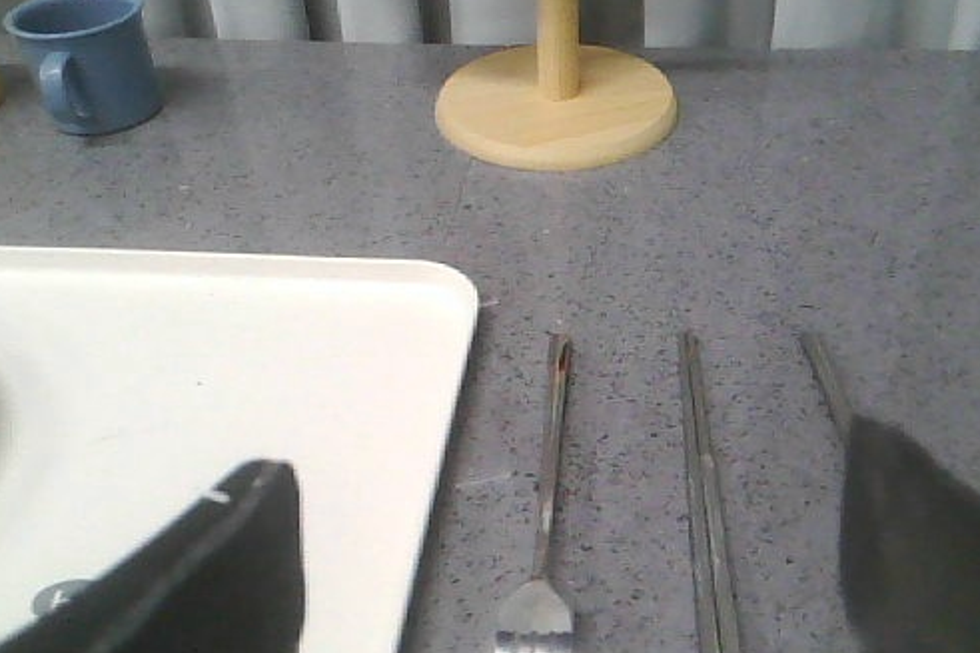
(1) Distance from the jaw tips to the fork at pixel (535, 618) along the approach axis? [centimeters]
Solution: Roughly 16.3 cm.
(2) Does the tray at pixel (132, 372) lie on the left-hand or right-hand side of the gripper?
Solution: The tray at pixel (132, 372)? left.
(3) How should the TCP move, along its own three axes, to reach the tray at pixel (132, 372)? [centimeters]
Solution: The fingertips will meet the tray at pixel (132, 372) after a gripper-frame move of 18.6 cm left, 12.3 cm down and 27.7 cm forward.
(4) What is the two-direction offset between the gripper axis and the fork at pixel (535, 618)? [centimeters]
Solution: The gripper should go 1.2 cm left and 15.4 cm down.
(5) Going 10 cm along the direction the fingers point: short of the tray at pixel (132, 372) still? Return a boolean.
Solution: true
